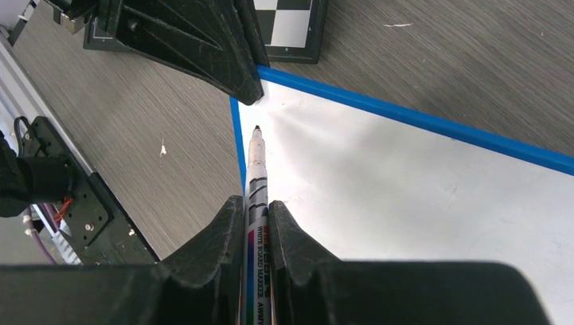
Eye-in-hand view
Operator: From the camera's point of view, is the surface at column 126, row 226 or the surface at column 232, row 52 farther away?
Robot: The surface at column 126, row 226.
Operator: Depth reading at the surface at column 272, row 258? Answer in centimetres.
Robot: 10.1 centimeters.
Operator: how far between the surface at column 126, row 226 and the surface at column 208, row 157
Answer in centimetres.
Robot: 15.3 centimeters.
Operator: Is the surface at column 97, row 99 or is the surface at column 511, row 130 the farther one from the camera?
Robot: The surface at column 97, row 99.
